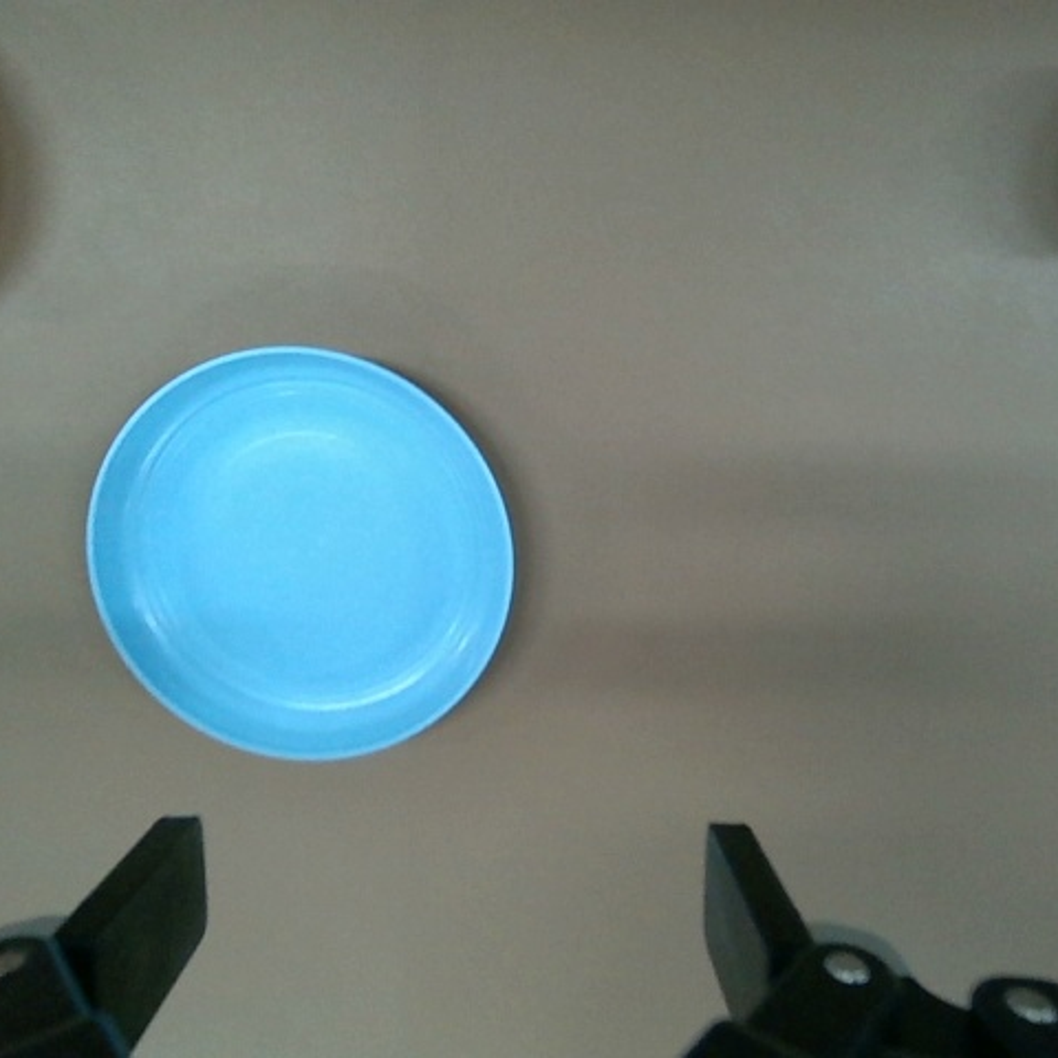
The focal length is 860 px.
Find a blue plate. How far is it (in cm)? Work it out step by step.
Pixel: (300, 541)
Edge pixels: (89, 554), (512, 554)
Size in pixels = 512 - 89 = 423 px
Physical size ~ 19.9 cm
Distance from the camera = focal length * physical size / size in pixels = 860 * 19.9 / 423 = 40.5 cm
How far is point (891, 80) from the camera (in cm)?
37.1
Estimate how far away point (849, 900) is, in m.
0.462
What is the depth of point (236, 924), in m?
0.468
